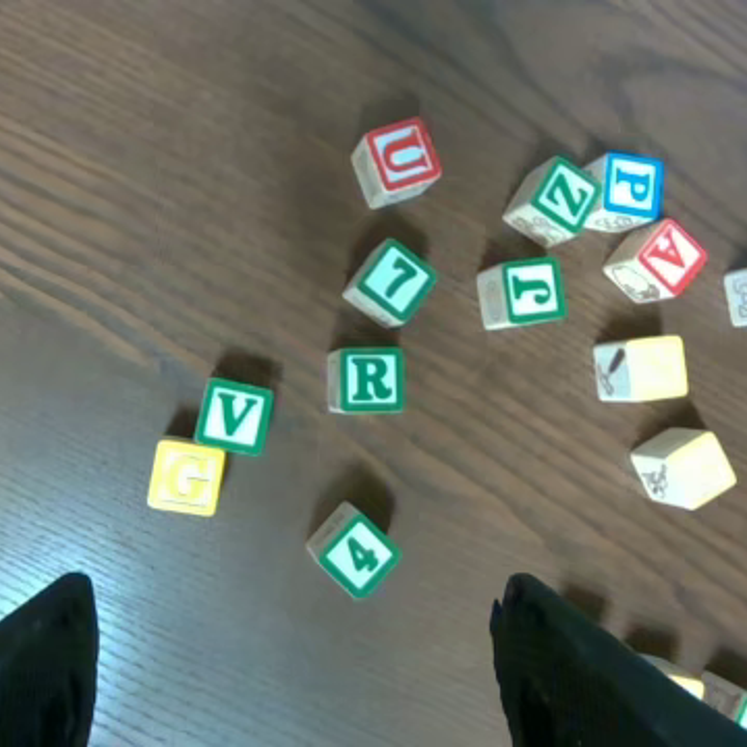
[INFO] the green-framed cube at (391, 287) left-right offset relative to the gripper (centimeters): right by 4.7
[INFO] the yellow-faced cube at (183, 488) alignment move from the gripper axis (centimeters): left by 4.7; down by 10.6
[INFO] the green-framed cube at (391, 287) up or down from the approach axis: down
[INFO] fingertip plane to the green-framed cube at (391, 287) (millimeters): 230
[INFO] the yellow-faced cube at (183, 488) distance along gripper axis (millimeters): 176
